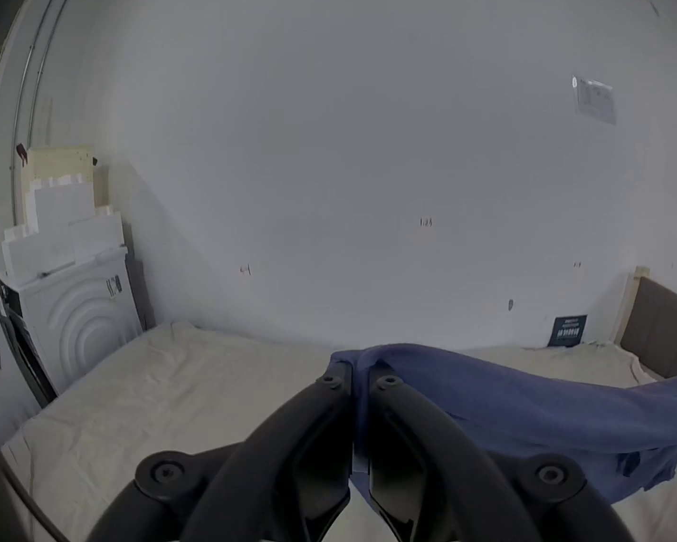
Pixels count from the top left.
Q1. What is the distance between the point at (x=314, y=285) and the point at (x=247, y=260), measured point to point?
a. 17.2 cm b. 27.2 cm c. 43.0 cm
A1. b

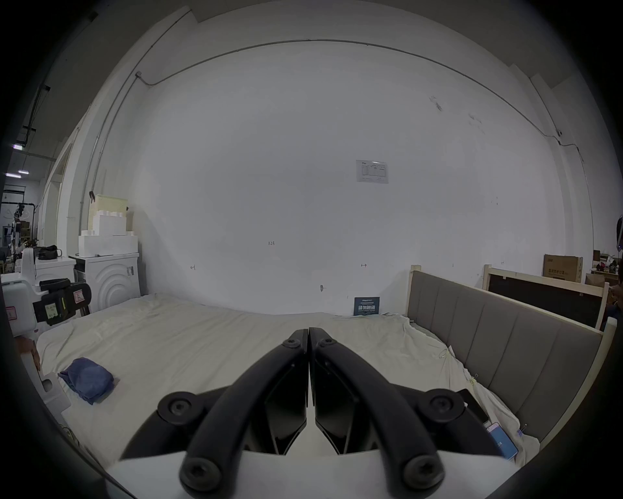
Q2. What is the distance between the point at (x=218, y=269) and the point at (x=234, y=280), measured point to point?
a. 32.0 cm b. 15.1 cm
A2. b

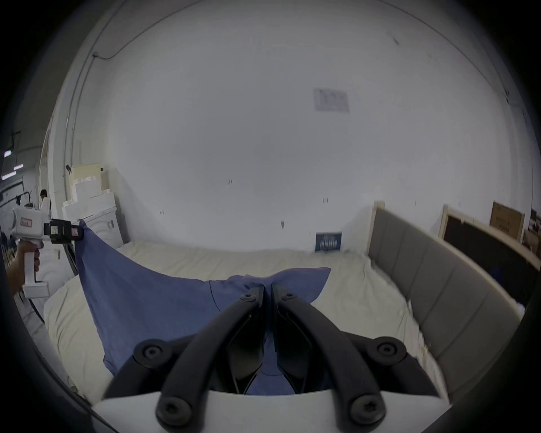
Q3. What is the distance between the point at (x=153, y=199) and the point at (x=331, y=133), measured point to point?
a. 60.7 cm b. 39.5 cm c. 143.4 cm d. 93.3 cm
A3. c

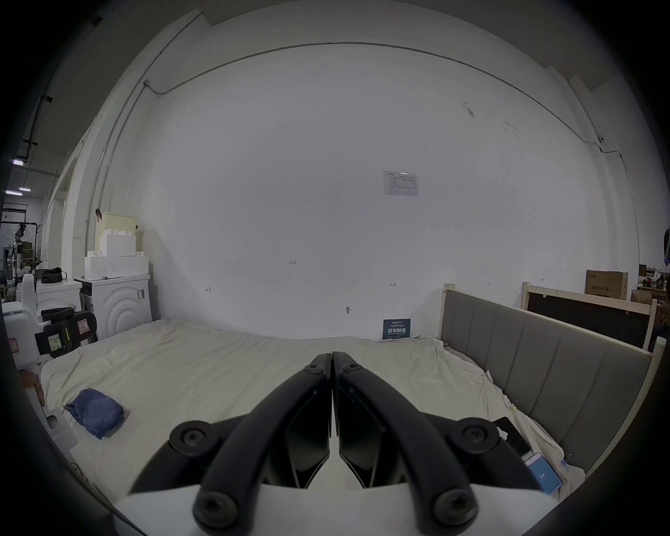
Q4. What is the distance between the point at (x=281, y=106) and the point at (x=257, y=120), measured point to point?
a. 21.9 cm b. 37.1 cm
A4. a

